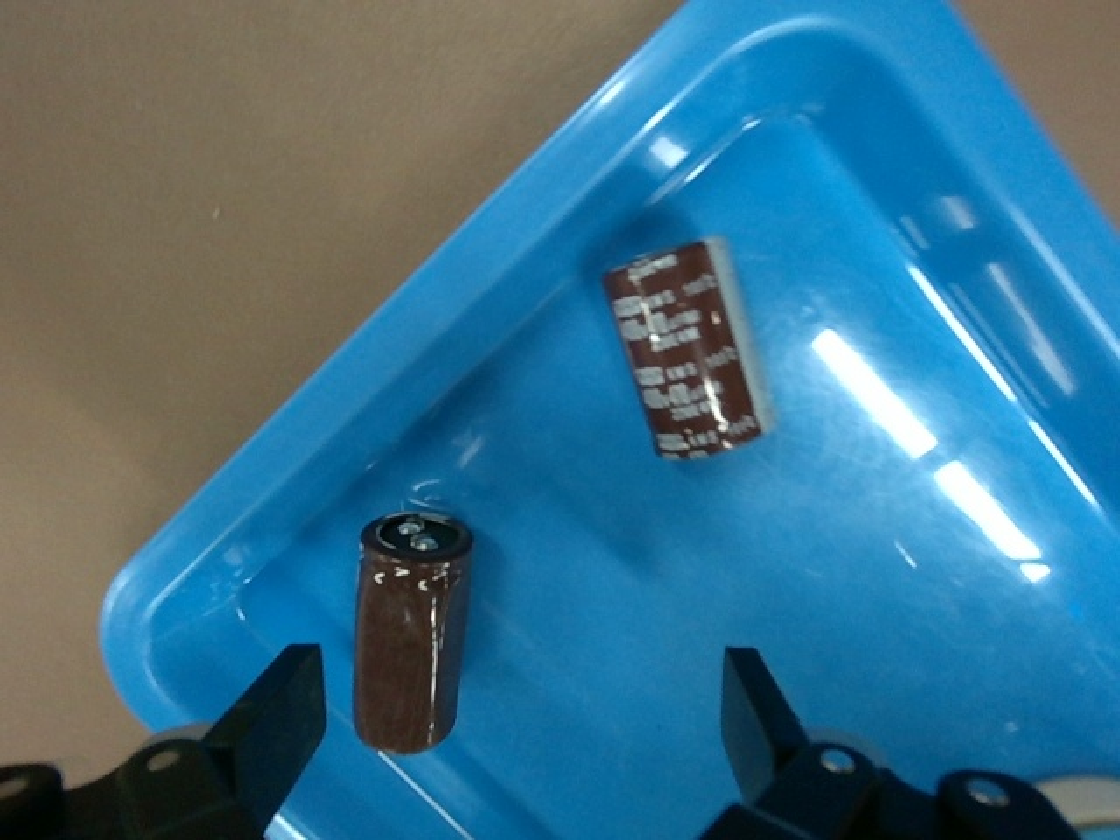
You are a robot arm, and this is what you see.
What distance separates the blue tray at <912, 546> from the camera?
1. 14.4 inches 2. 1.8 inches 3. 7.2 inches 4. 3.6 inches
3
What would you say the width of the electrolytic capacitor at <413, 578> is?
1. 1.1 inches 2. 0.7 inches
1
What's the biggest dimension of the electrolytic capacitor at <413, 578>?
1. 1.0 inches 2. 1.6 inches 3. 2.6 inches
3
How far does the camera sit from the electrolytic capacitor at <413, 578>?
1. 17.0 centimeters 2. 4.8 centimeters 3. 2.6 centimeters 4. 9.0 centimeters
1
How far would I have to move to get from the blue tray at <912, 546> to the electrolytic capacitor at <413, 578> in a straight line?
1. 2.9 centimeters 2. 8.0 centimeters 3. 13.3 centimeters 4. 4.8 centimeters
3
